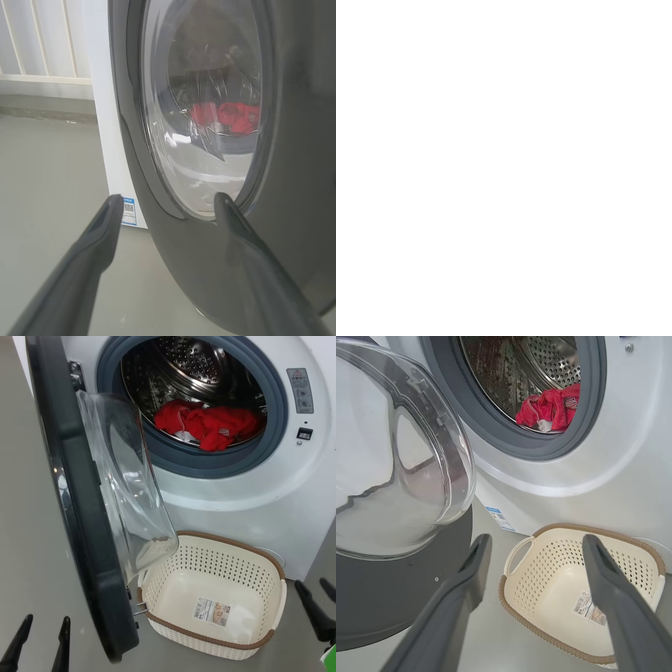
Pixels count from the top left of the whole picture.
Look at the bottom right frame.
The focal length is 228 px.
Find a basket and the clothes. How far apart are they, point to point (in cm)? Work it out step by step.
Basket: pixel (530, 625), depth: about 41.4 cm
Clothes: pixel (553, 405), depth: about 46.2 cm
Offset across the image: about 42.8 cm
Depth offset = 46.2 - 41.4 = 4.8 cm
Distance = sqrt(offset across the image^2 + depth offset^2) = sqrt(42.8^2 + 4.8^2) = 43.1 cm
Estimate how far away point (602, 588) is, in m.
0.083
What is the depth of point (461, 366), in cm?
46.4
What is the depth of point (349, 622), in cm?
24.1
